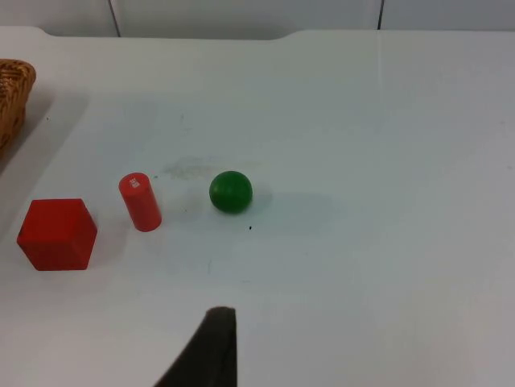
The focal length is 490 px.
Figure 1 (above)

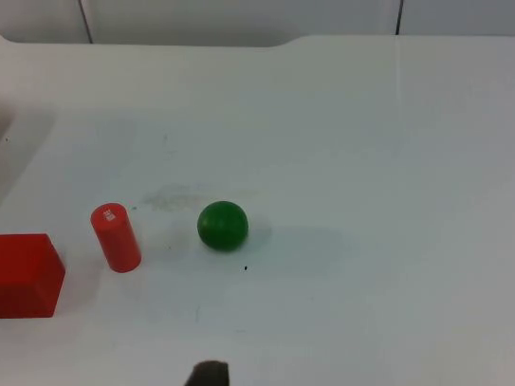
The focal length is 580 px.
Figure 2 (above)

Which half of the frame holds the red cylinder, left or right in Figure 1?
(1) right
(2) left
2
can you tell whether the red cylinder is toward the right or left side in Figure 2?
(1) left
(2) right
1
